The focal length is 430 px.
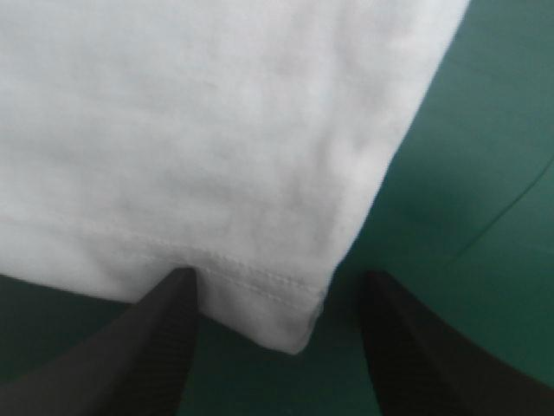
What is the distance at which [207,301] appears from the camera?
12.2 centimetres

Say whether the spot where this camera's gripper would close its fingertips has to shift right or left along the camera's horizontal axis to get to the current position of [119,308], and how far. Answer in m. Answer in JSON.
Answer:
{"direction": "left", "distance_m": 0.047}

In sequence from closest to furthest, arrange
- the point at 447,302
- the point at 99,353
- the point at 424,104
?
the point at 99,353
the point at 424,104
the point at 447,302

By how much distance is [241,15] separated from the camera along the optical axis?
9.3 cm

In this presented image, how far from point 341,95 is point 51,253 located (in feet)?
0.288

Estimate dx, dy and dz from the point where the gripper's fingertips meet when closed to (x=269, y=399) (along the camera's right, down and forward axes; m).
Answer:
(-0.003, 0.035, 0.015)

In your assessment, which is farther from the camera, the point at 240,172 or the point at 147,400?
the point at 240,172

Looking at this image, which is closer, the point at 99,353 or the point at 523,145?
the point at 99,353

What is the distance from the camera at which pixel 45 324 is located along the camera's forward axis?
5.06 inches

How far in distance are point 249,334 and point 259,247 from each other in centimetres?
2.8

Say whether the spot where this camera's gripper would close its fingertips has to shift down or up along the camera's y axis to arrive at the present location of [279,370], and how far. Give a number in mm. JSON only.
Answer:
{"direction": "down", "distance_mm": 24}

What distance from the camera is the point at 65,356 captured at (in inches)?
2.97

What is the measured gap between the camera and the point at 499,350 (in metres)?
0.126

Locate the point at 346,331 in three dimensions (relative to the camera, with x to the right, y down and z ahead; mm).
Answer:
(21, 42, 126)

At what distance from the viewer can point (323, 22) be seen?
3.68 inches

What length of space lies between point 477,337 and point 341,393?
0.044 meters

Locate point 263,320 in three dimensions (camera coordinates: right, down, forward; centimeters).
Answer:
(-0.4, 3.7, 12.1)

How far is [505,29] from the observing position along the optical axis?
9.4 cm

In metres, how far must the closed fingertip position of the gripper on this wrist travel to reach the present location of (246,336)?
0.014

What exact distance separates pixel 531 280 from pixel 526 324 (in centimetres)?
1.5

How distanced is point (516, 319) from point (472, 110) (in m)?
0.063

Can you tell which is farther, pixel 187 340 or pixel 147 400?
pixel 187 340

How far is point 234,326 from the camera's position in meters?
0.123

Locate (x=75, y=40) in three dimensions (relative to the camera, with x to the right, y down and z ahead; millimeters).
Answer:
(-45, -33, 96)

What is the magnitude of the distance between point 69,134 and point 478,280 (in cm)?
11.3

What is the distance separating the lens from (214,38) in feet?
0.313

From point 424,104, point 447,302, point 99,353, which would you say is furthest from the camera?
point 447,302
